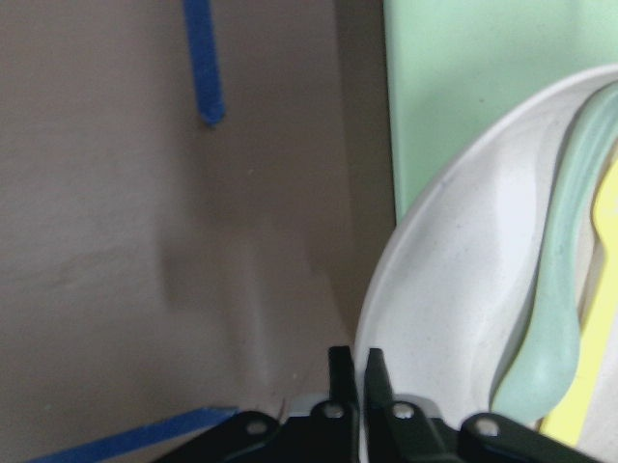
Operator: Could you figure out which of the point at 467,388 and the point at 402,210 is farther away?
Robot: point at 402,210
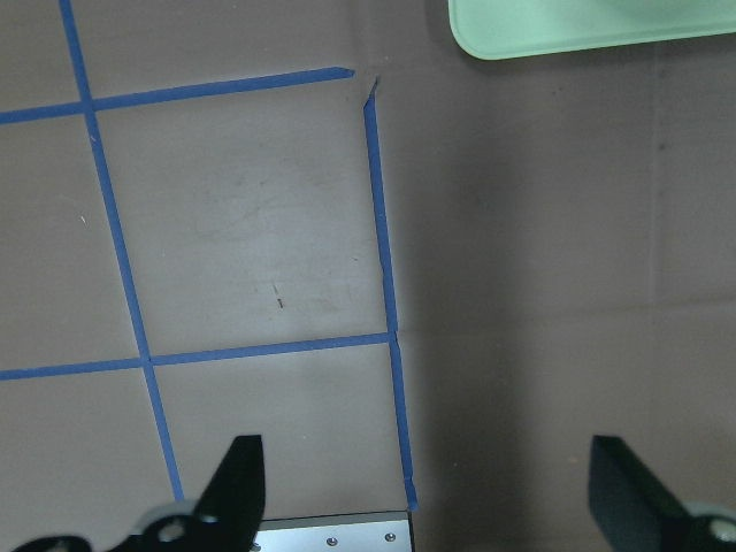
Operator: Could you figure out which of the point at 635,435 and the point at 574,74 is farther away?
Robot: point at 635,435
